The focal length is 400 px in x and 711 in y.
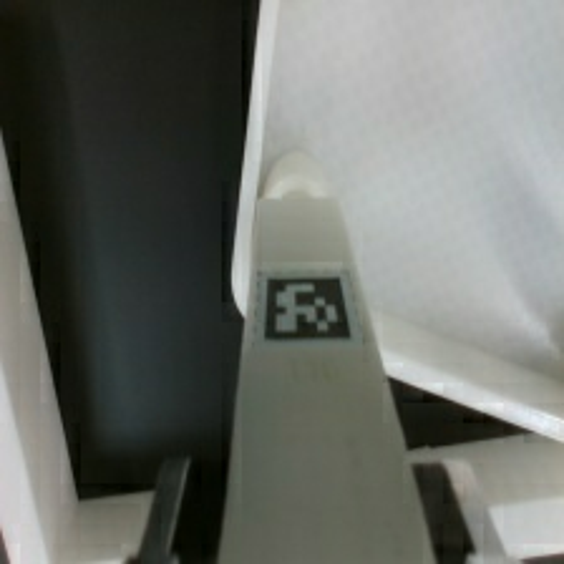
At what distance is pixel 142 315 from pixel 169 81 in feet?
0.235

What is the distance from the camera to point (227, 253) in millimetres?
202

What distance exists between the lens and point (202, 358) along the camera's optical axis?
216mm

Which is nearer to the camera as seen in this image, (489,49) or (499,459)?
(489,49)

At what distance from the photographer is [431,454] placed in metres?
0.221

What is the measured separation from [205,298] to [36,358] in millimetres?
89

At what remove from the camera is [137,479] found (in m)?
0.234

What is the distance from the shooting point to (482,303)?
20.0 centimetres

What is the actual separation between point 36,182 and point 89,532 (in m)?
0.109

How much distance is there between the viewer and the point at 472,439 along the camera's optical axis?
0.726 ft

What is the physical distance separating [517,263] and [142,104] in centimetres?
18.6

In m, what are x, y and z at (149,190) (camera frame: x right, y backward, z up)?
(-0.067, -0.196, 0.024)

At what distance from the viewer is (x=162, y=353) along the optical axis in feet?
0.708

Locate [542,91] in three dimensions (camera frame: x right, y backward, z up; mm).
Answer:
(115, -179, 47)

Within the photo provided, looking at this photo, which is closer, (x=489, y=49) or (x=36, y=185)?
(x=489, y=49)

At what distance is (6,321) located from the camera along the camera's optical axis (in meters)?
0.189

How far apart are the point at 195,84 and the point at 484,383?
0.154 m

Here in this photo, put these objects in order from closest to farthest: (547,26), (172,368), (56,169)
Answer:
(547,26), (56,169), (172,368)

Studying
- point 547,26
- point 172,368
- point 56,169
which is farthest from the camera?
point 172,368

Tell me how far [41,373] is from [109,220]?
0.203ft

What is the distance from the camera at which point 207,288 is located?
20.7cm

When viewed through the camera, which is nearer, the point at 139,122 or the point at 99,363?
the point at 139,122

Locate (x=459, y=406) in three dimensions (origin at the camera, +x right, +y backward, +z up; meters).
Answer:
(0.095, -0.218, -0.040)
